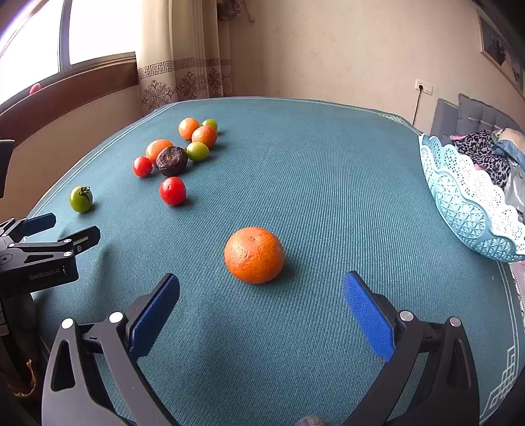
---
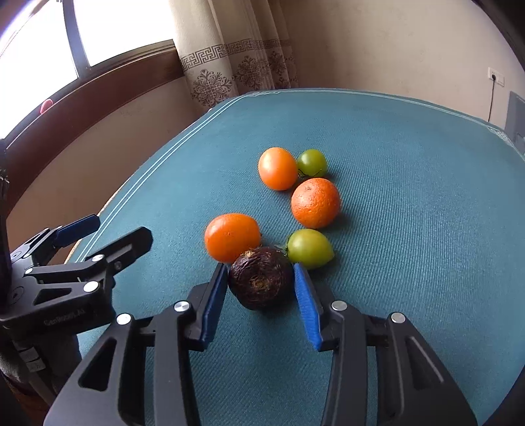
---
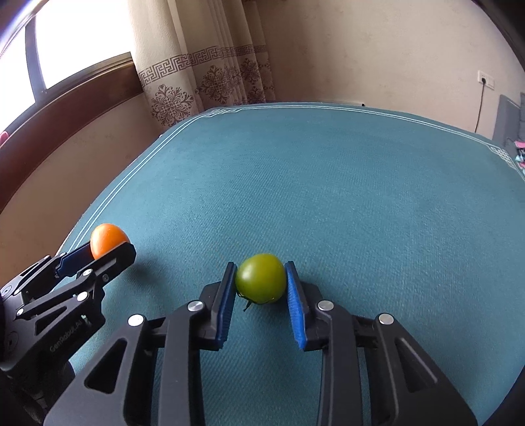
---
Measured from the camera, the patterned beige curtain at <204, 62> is 50.2 cm away.
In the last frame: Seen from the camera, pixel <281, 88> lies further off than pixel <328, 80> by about 15.3 cm.
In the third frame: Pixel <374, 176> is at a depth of 18.1 cm.
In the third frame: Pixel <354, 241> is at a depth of 14.0 cm.
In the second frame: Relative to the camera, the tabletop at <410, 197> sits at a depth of 15.4 cm.
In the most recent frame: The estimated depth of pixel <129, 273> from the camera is 15.3 cm.
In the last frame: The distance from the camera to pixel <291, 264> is 11.3 cm.
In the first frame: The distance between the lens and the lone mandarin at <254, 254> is 12.0 cm.
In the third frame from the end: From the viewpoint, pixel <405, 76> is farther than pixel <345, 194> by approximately 74.7 cm.
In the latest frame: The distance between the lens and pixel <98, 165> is 39.3 cm.
